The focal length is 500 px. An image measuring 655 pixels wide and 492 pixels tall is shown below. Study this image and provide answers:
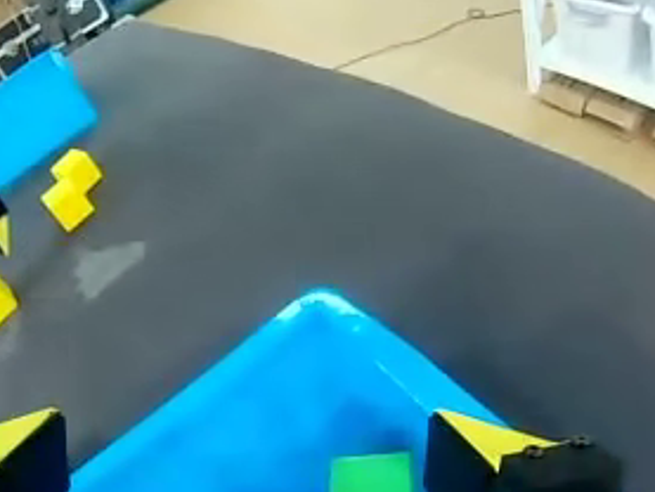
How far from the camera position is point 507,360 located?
8.45 inches

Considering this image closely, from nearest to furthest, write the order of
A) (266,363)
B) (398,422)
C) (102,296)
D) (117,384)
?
(266,363)
(398,422)
(117,384)
(102,296)

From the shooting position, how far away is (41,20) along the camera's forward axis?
203.1 cm

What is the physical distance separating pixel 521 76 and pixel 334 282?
1.521 meters

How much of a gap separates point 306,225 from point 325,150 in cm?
7.3

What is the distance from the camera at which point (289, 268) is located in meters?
0.289

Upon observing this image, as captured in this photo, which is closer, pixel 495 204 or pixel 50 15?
pixel 495 204

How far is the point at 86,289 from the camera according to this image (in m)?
0.327

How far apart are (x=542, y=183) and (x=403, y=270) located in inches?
3.98

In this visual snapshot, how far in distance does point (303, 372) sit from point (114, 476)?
0.081m

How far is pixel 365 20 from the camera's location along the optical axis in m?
2.092

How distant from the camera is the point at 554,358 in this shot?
0.680 feet

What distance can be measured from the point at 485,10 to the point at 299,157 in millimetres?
1921

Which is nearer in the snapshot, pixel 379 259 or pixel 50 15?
pixel 379 259

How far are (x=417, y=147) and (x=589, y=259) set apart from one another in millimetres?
140

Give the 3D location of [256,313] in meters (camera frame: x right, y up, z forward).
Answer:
(-0.039, -0.037, 0.274)

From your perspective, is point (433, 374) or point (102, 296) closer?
point (433, 374)

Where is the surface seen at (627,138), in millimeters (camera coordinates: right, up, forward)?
(861, 298, 1214)

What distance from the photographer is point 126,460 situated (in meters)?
0.154

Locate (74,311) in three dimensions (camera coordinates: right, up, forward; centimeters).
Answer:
(-17.5, -4.6, 31.6)

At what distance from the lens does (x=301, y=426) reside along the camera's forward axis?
20.1cm

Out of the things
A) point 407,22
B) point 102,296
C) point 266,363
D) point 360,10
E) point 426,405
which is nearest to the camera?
point 426,405

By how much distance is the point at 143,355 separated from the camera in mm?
274
